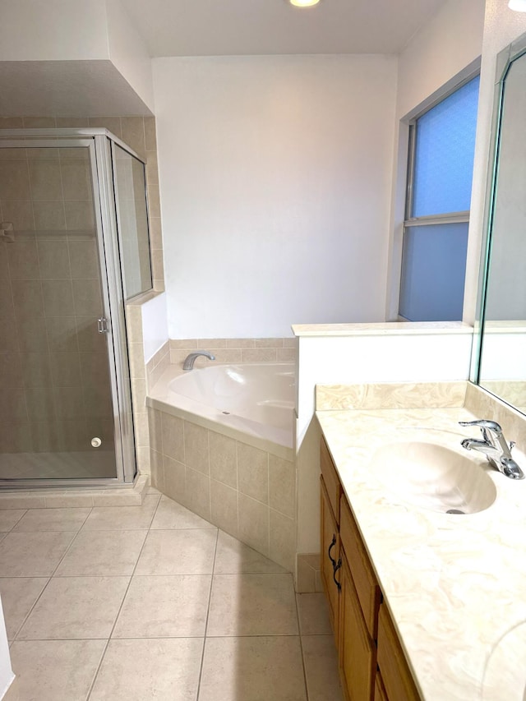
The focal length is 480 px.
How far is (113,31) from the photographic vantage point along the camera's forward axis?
2158 mm

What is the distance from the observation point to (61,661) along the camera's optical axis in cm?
169

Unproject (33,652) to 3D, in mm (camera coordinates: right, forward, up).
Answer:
(-832, 1732, -1092)

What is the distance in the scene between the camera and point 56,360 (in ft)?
9.64

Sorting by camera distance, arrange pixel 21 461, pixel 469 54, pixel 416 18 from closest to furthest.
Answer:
pixel 469 54 < pixel 416 18 < pixel 21 461

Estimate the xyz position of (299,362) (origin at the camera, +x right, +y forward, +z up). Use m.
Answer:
(0.14, 1.78, -0.04)

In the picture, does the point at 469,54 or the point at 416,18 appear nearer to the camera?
the point at 469,54

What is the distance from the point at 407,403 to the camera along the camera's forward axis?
1.79m

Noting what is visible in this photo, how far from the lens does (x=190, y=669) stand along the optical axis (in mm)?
1648

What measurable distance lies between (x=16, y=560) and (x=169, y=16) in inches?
109

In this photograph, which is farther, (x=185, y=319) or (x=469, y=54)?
(x=185, y=319)

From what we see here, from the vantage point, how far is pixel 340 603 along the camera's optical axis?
142 cm

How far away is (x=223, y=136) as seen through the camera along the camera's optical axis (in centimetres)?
314

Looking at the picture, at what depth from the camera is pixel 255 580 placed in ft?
6.81

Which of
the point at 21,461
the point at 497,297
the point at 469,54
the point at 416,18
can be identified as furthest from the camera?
the point at 21,461

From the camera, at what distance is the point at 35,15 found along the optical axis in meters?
2.03

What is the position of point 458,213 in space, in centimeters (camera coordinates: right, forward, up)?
(97, 237, 68)

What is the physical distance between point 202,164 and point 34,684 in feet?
9.36

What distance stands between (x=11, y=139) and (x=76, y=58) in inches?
25.1

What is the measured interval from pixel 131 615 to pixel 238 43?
303 cm

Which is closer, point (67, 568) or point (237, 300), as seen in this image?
point (67, 568)

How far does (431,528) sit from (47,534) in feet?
6.88

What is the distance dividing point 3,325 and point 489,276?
8.79ft
